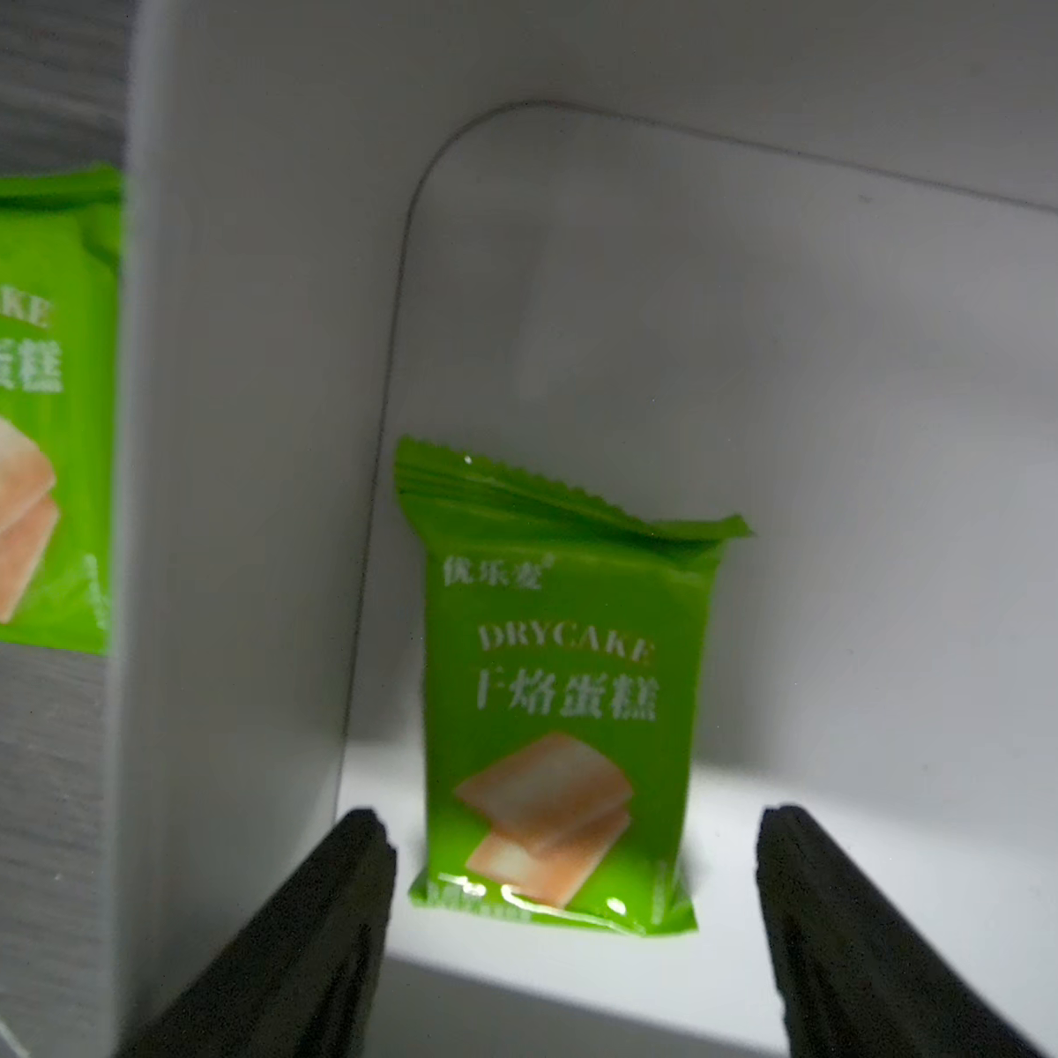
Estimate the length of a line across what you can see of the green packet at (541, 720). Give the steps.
Physical span ≈ 6.6 cm
Edge pixels: (514, 919), (573, 489)
Span in the image = √((573 − 514)² + (919 − 489)²) = 434 px
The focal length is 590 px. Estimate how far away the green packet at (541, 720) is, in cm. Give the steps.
Distance from the camera = focal length × physical span ÷ span in the image = 590 × 6.6 ÷ 434 = 9.0 cm
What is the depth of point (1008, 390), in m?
0.090
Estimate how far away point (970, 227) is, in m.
0.085
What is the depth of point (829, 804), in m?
0.107
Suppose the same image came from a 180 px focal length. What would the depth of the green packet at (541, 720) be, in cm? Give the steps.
Distance from the camera = focal length × physical span ÷ span in the image = 180 × 6.6 ÷ 434 = 2.7 cm
